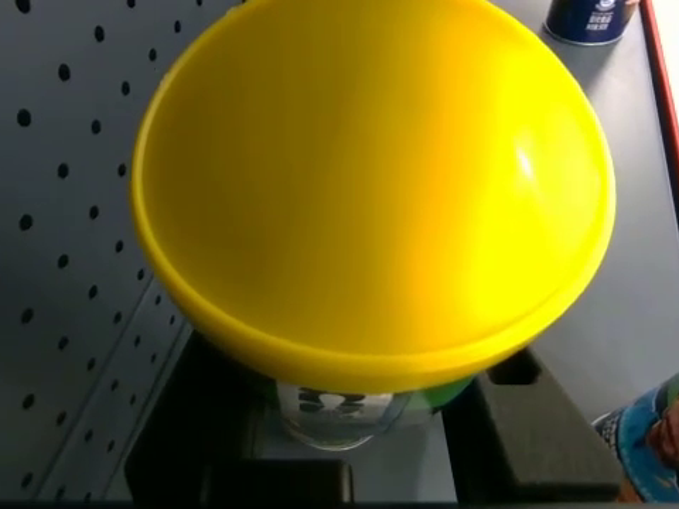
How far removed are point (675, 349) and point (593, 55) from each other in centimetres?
26.2

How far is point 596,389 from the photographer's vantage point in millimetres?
239

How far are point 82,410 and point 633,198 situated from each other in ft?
1.118

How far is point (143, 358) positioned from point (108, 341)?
2.8 cm

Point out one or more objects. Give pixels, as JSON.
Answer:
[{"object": "yellow-lidded can", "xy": [369, 184]}]

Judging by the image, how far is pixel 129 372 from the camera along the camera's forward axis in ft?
0.757

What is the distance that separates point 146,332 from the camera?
239mm

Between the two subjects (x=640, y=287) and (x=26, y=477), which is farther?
(x=640, y=287)

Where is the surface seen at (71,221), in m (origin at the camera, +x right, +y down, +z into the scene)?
(-0.116, -0.014, 0.192)

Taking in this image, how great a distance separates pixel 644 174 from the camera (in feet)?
1.035

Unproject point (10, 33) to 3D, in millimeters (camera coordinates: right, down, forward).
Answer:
(-121, -81, 162)

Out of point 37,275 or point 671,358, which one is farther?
point 671,358

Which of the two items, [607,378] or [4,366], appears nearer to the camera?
[4,366]

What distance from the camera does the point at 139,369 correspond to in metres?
0.237

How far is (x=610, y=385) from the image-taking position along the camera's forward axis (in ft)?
0.785

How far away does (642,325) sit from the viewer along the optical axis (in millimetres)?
256

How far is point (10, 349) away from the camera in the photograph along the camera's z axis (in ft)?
0.558

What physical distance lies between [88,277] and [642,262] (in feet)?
0.988
